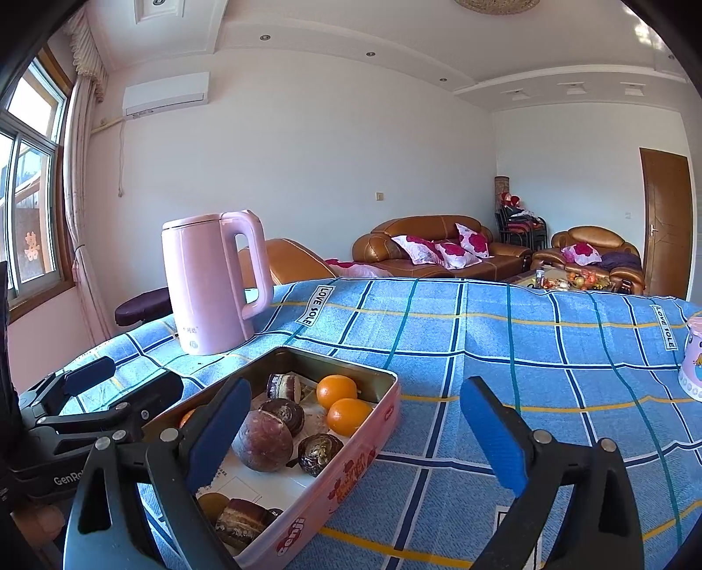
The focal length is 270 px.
**Question:** From where the camera is, is the spot at pixel (349, 76) the more distant one compared to the spot at pixel (323, 429)?
**Answer:** Yes

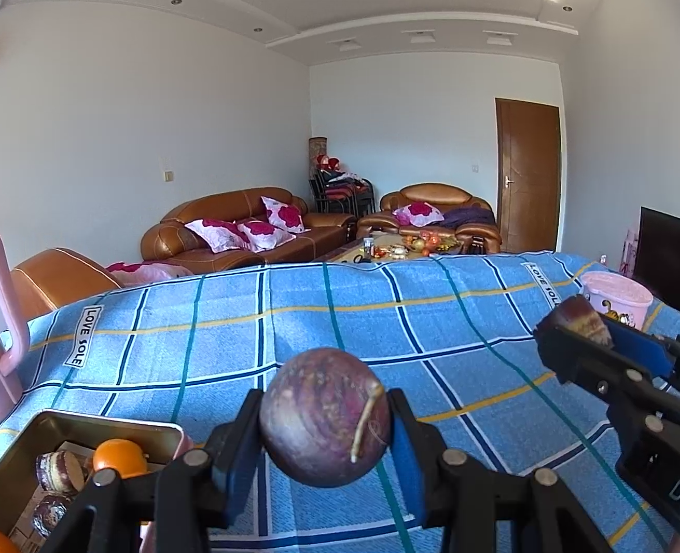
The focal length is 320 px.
**Question:** From where the camera is, is the spot at pixel (501, 198) the more distant one compared to the spot at pixel (469, 410)?
**Answer:** Yes

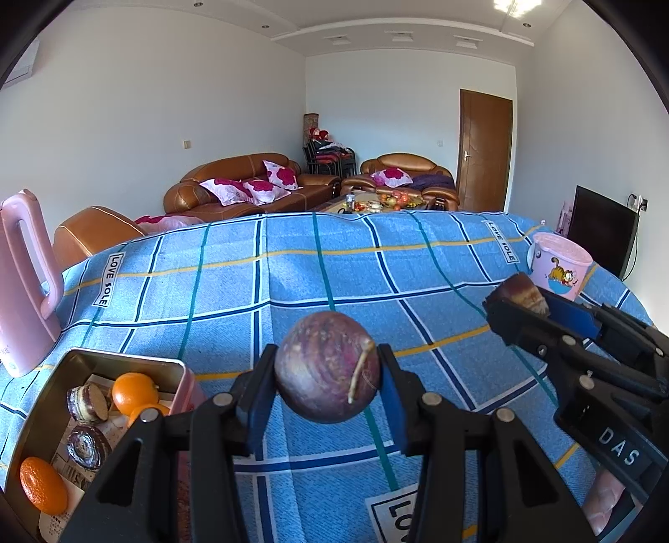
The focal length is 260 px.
**Question:** From where the camera is, is the spot at pixel (359, 353) the more distant one compared to the spot at pixel (267, 479)?
**Answer:** No

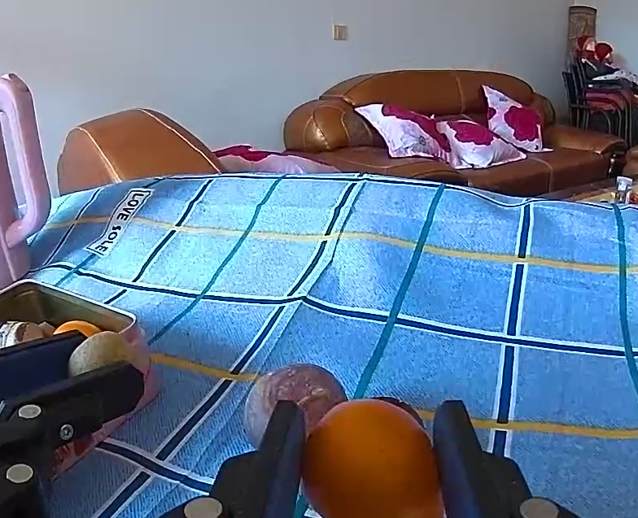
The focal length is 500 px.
**Question:** From where the camera is, is the spot at pixel (323, 363) the more distant one compared to the spot at pixel (391, 61)?
**Answer:** No

